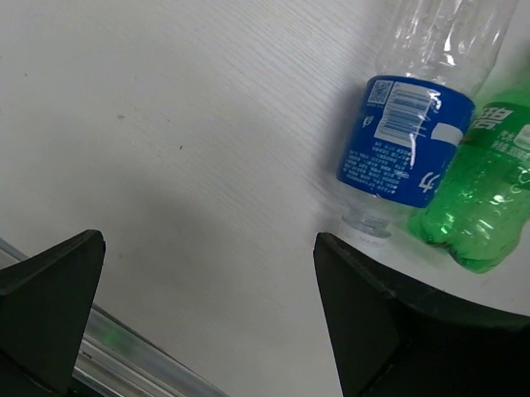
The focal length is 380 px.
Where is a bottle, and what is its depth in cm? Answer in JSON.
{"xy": [437, 57], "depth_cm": 25.7}
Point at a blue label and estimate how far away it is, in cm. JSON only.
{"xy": [412, 125], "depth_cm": 20.8}
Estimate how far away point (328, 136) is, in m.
0.271
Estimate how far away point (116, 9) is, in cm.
26.0
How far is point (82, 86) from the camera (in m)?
0.271
